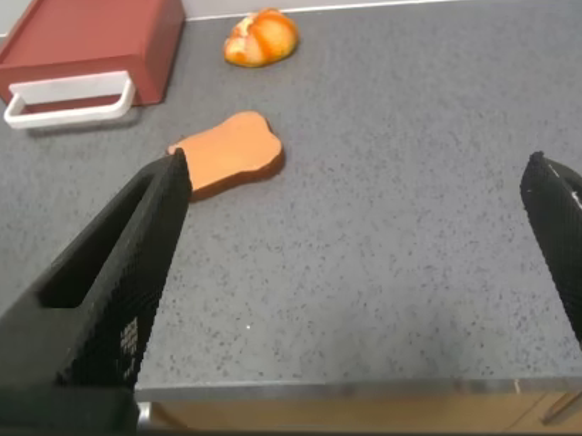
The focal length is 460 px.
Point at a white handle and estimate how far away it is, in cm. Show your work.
Position in the image: (73, 88)
Endpoints: (6, 108), (133, 93)
Apparent size = sqrt((133 - 6)^2 + (108 - 93)^2) = 128 px
Physical size: about 15.7 cm
Depth = focal length * physical size / apparent size = 460 * 15.7 / 128 = 56.4 cm
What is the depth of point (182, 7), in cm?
70.7
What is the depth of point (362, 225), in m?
0.45
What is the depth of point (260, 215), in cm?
47.1
